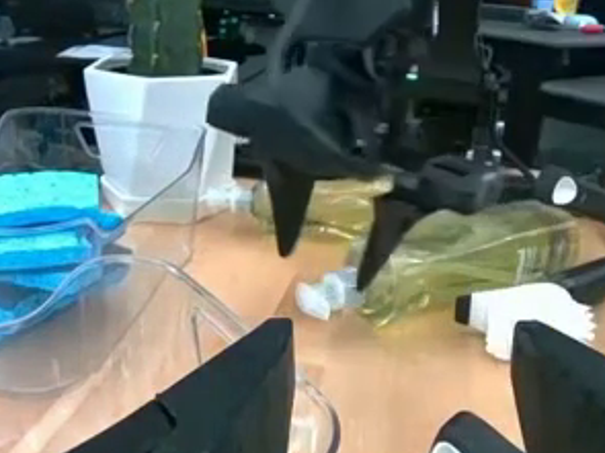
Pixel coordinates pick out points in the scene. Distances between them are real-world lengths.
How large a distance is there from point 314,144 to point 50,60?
1959mm

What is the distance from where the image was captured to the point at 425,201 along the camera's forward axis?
0.37 meters

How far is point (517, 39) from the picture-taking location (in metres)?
1.38

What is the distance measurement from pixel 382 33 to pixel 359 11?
0.048ft

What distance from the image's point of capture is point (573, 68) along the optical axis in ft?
4.73

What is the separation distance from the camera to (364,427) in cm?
37.0

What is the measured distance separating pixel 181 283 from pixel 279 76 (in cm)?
23.7

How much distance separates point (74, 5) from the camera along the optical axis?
239.0 cm

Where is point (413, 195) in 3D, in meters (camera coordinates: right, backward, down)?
(0.063, -0.374, -0.017)

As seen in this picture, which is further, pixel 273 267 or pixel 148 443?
pixel 273 267

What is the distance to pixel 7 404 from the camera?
0.37 meters

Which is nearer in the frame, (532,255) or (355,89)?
(355,89)

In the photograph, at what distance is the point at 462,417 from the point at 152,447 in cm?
23.0

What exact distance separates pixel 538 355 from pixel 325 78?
0.27 m

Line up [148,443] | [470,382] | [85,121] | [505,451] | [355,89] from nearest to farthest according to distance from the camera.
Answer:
[148,443]
[505,451]
[355,89]
[470,382]
[85,121]

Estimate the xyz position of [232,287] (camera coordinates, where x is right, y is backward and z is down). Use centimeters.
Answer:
(-5.4, -53.0, 4.9)

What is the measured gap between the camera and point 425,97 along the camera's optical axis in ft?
1.32

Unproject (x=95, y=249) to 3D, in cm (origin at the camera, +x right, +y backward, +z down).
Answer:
(-12.7, -42.0, 1.4)

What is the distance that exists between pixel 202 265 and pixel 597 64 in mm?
1241

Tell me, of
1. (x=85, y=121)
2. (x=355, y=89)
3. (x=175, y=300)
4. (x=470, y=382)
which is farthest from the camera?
(x=85, y=121)

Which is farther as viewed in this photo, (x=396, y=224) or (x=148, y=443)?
(x=396, y=224)

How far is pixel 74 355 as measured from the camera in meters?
0.42

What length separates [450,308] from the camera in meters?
0.51
